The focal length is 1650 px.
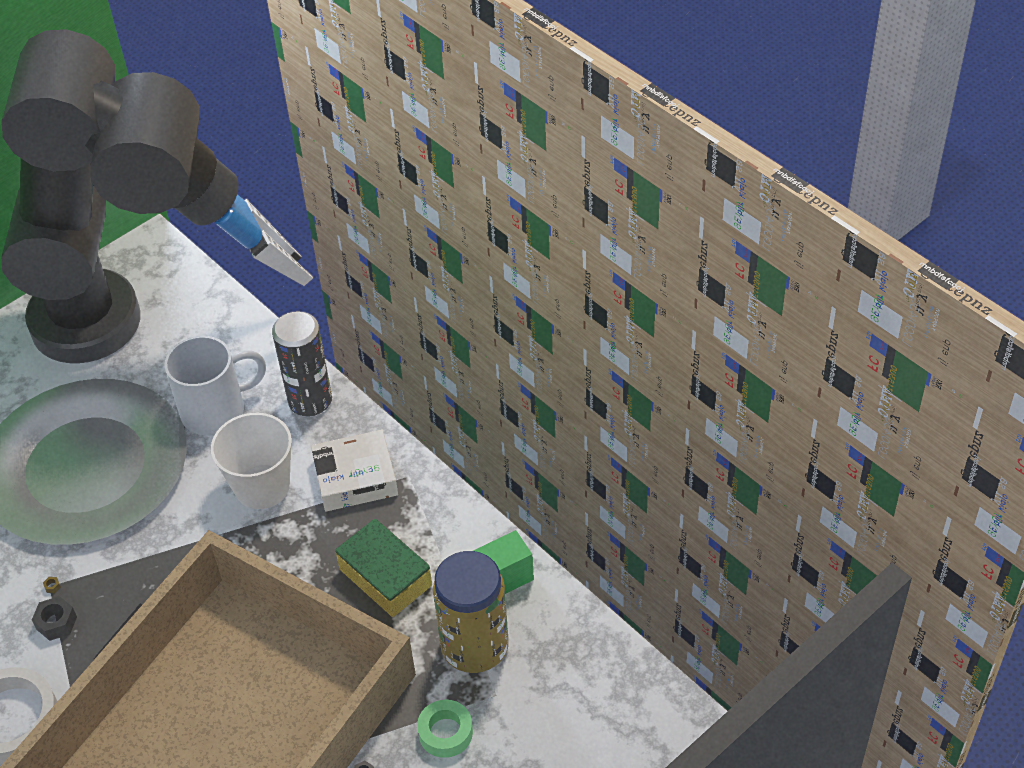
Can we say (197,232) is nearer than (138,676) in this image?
No

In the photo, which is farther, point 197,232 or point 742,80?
point 742,80

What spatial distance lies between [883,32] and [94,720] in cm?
199.6

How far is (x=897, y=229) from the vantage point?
335.5 cm

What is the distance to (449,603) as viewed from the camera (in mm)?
1621

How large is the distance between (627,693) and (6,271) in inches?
33.83

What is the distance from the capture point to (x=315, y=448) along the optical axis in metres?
1.877

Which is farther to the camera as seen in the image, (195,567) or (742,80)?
(742,80)

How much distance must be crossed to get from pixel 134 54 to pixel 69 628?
2.397 meters

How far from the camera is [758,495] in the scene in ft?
6.128

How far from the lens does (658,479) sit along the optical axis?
6.675 ft

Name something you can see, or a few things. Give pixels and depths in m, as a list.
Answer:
- cup (253, 454): 1.885 m
- sponge (384, 567): 1.759 m

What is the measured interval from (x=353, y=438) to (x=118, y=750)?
17.11 inches

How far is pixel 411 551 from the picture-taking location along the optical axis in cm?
177.1

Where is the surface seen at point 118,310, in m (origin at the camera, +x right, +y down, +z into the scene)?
(-0.483, -0.090, 2.021)

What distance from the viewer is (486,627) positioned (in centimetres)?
164.9

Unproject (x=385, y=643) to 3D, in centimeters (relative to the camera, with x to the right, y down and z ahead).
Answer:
(-12.9, 26.4, 167.2)

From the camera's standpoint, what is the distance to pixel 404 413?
2.568 meters
